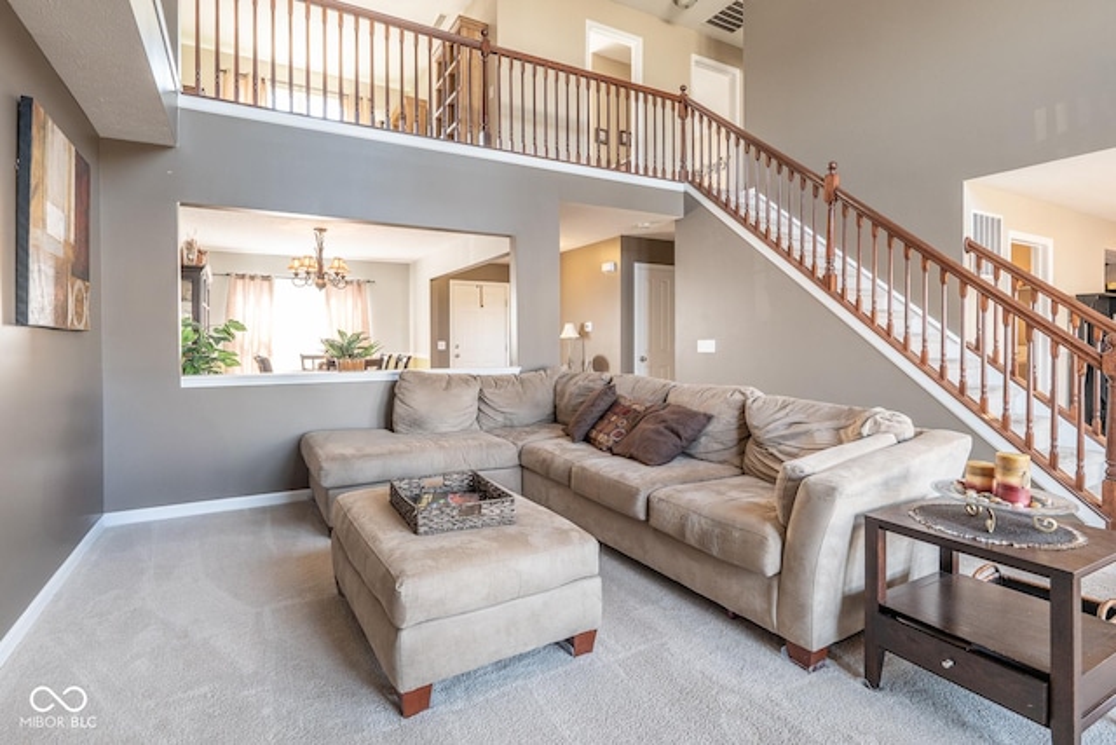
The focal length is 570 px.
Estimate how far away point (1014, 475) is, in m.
1.684
